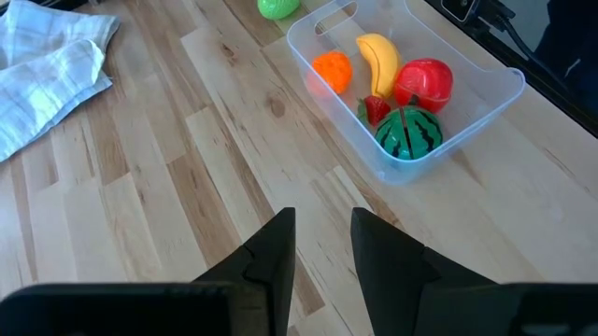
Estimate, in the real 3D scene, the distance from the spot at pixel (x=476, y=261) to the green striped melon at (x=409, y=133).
13.2 cm
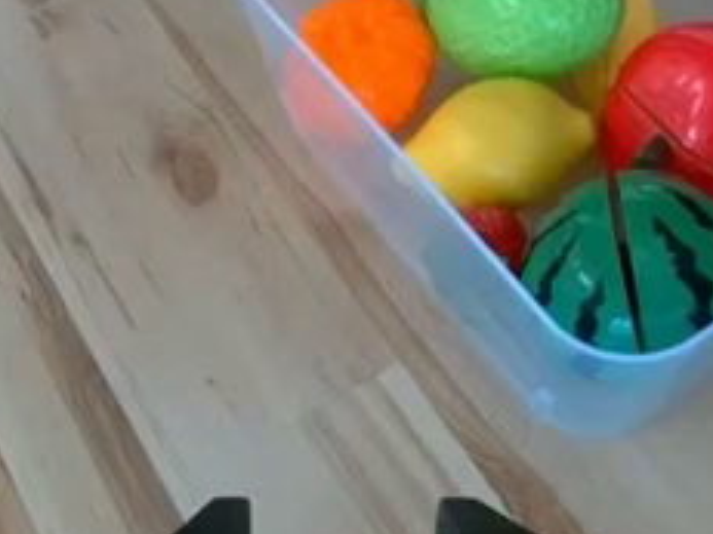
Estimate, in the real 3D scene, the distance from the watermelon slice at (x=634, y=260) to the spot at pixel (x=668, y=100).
6.1 cm
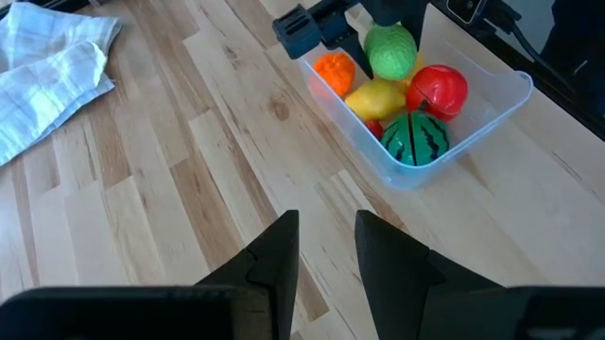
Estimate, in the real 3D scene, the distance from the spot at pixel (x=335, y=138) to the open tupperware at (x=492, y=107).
17.3 cm
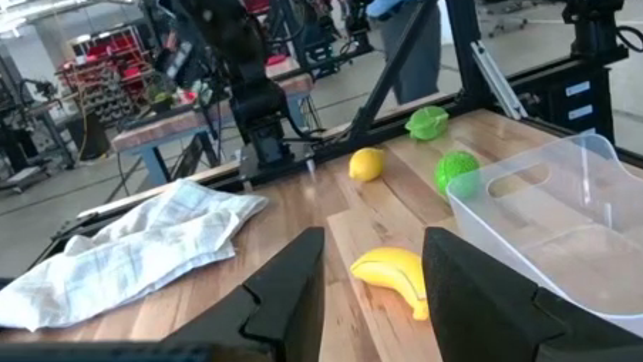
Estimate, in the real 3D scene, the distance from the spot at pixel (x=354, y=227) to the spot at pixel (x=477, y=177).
14.3 cm
